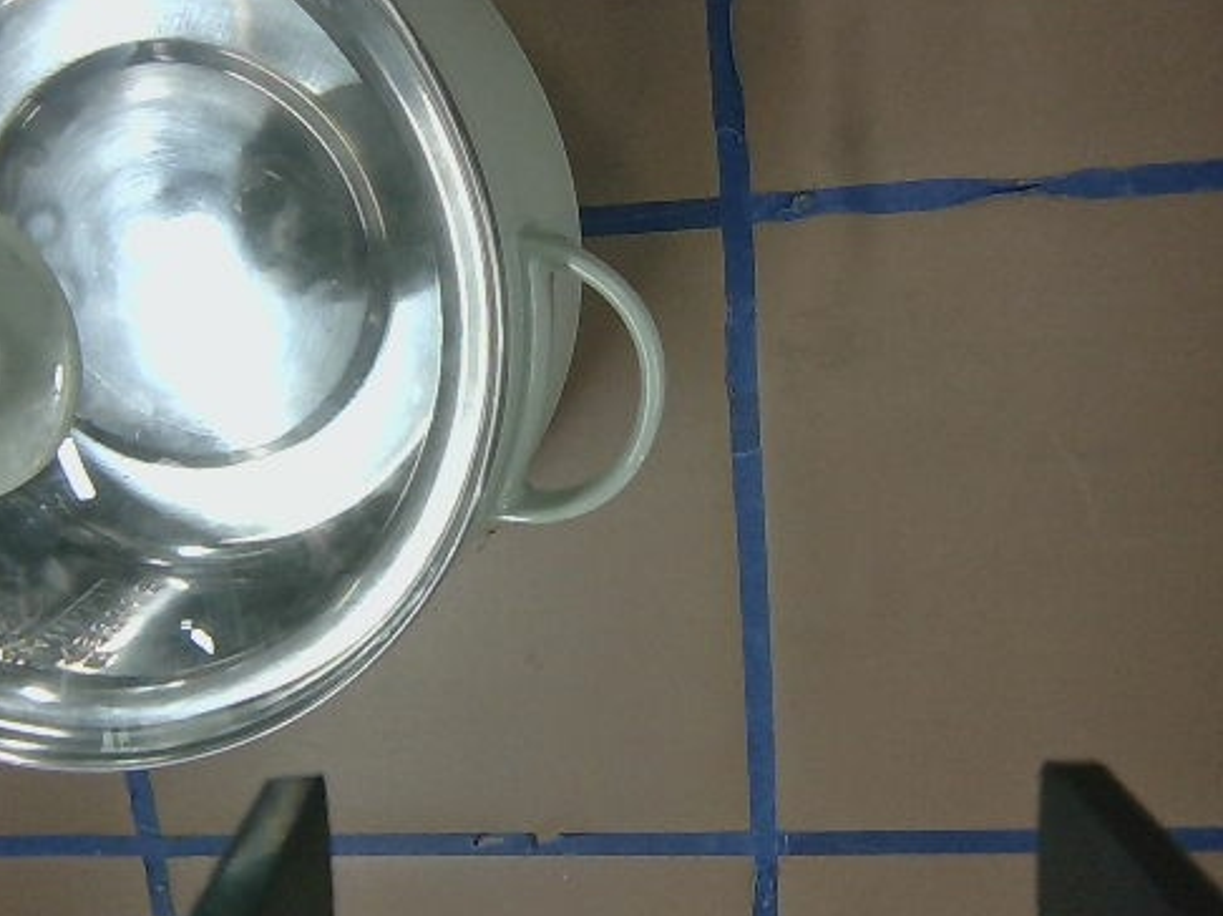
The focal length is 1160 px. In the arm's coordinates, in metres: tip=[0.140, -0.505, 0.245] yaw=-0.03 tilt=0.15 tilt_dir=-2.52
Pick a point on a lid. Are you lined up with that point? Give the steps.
Lid: at (61, 8)
Where the gripper would land: (710, 415)
Error right in the image ≈ -0.176 m
Error up in the image ≈ 0.129 m
Image right, in the arm's axes = (cos(yaw), sin(yaw)) = (cos(-0.03), sin(-0.03)) = (1.000, -0.030)
Image up, in the arm's axes = (-sin(yaw), cos(yaw)) = (0.030, 1.000)
Move = error right × image right + error up × image up = -0.176 × (1.000, -0.030) + 0.129 × (0.030, 1.000) = (-0.172, 0.134) m
Goal = tip + move = (0.140, -0.505) + (-0.172, 0.134) = (-0.032, -0.371) m
Distance to move = √((-0.172)² + 0.134²) = 0.218 m
Lined up (within 0.02 m)? 0.218 ≥ 0.02, so no
